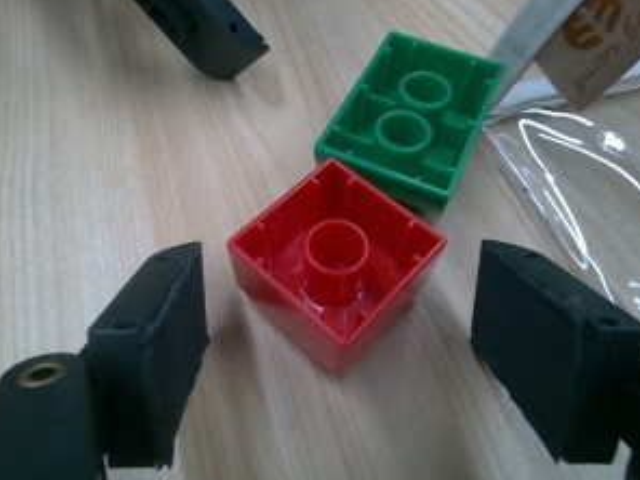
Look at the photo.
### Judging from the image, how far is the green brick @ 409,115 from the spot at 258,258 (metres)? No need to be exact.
About 0.05 m.

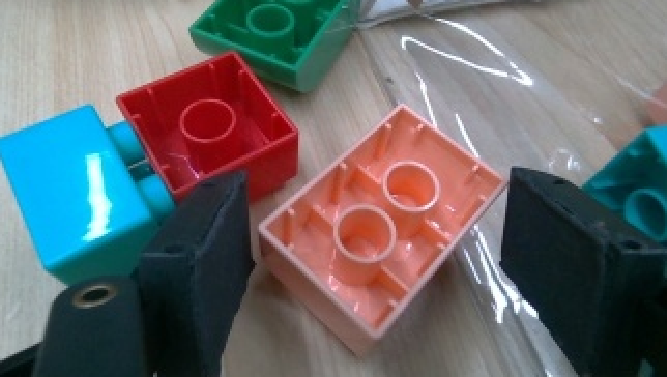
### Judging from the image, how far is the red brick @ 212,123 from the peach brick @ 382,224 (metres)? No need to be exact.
About 0.05 m.

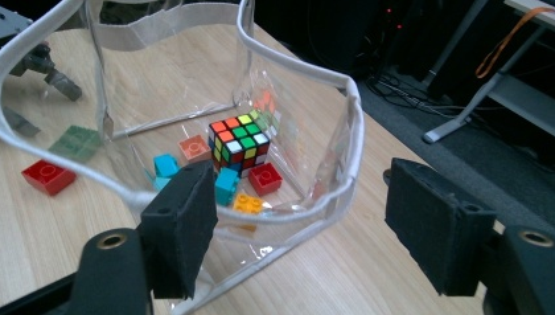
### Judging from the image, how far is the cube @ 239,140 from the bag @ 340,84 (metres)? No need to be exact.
About 0.17 m.

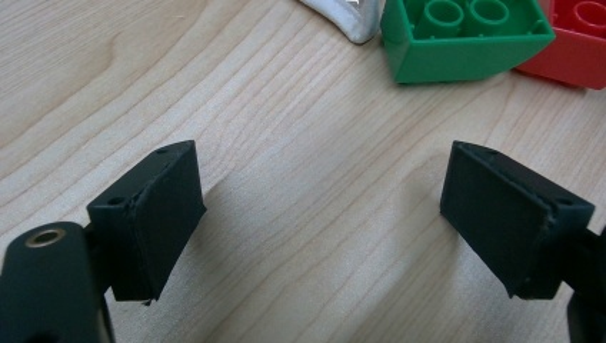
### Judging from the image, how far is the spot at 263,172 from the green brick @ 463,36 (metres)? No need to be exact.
About 0.08 m.

